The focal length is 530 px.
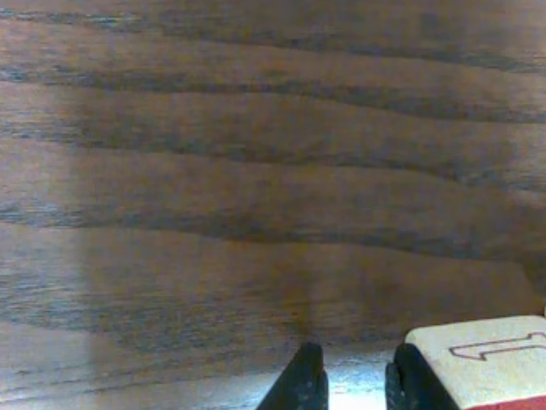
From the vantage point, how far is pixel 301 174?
9.8 cm

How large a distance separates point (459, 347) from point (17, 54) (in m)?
0.09

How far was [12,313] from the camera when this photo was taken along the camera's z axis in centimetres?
10.1

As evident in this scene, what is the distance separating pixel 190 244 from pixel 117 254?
0.01 metres

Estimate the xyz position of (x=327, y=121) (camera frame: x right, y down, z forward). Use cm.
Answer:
(1.0, -1.5, 9.6)

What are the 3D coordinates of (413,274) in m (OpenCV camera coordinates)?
(0.027, 0.013, 0.100)

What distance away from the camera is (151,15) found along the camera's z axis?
9.3 centimetres

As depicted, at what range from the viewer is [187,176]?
0.10 metres

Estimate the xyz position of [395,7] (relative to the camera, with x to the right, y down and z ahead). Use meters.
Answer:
(0.022, -0.036, 0.093)

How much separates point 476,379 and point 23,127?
3.37 inches

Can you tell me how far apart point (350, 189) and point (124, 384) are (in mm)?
55

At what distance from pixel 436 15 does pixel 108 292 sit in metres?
0.08

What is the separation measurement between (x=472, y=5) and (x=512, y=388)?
0.07 m

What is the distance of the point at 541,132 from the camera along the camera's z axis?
96mm

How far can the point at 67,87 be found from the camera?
9.5cm

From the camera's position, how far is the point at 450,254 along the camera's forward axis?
0.10 meters

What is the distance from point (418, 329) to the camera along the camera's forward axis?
10.1cm

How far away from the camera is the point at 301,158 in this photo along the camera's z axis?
9.7cm
